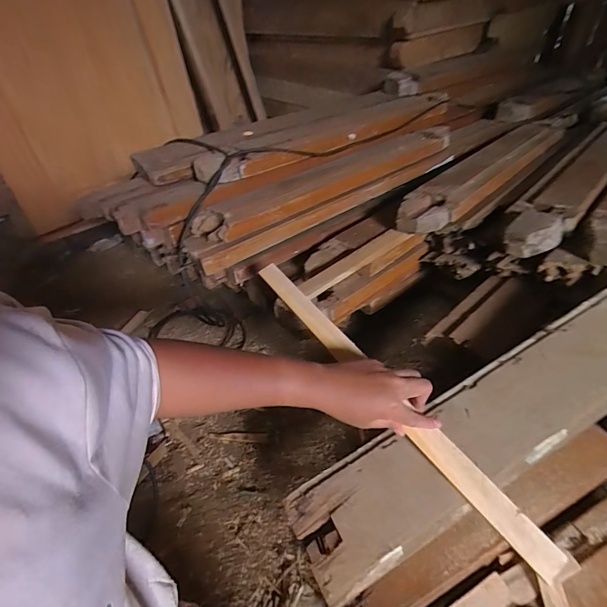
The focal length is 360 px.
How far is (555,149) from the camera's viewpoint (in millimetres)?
1017

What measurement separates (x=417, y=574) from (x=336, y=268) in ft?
1.627

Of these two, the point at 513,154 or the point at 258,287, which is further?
the point at 513,154

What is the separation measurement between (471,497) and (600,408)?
22.5 cm

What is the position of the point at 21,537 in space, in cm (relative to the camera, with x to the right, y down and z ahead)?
(-13.9, 11.6, 18.0)

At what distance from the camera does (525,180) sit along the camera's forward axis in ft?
2.954

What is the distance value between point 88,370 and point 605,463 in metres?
0.667

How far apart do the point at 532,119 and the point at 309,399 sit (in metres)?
1.275

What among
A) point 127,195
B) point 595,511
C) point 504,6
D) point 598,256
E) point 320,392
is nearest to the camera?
point 320,392

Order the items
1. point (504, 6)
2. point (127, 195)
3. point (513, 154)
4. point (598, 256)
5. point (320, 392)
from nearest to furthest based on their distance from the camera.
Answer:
point (320, 392)
point (598, 256)
point (127, 195)
point (513, 154)
point (504, 6)

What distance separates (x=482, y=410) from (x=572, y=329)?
20.3cm

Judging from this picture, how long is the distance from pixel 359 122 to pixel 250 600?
107.3 centimetres

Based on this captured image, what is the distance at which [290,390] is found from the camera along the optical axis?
45.6 centimetres

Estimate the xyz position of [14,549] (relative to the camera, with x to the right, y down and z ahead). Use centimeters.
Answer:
(-13.9, 11.9, 17.5)

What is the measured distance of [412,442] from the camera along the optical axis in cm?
49.9

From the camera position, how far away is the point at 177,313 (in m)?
1.067

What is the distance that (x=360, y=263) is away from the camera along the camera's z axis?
72.7 centimetres

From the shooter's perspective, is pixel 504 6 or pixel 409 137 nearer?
pixel 409 137

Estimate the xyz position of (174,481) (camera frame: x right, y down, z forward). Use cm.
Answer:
(-24.4, 33.8, 69.2)

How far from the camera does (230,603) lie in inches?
21.13

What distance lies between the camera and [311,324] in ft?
2.014

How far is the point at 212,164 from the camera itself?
2.770 feet

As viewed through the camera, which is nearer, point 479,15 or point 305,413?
point 305,413
